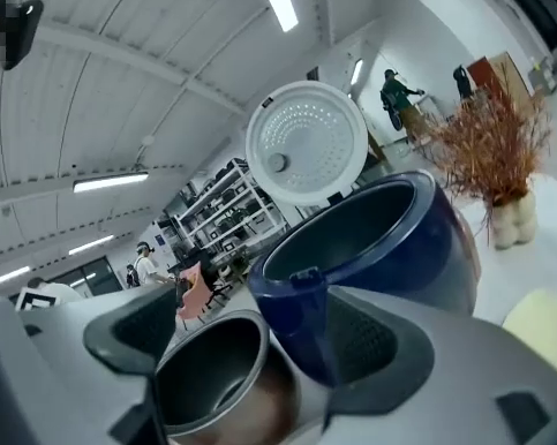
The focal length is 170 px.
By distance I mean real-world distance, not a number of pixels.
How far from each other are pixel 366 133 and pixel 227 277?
131.98 inches

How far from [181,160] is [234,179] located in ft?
4.477

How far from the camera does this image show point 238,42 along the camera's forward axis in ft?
4.670

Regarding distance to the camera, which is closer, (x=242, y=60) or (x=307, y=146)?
(x=307, y=146)

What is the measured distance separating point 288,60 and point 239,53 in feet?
3.640

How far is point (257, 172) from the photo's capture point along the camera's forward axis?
403 millimetres

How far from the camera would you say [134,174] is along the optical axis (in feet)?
6.500

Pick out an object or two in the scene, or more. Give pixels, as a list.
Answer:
- pot (213, 382)

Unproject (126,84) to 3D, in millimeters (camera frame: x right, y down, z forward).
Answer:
(-1526, -1413, 1023)

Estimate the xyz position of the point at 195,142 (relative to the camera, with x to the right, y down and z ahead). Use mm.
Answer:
(-1613, -1582, 2935)

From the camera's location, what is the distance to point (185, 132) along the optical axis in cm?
244.2

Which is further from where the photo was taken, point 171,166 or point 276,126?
point 171,166

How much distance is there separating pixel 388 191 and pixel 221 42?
2.393 meters

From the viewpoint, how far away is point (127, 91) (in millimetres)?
1100

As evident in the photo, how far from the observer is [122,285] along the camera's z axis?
146.08 inches

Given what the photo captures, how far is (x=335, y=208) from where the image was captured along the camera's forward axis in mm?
338

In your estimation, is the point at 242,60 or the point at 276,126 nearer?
the point at 276,126

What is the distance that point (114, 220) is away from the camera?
3.203 m
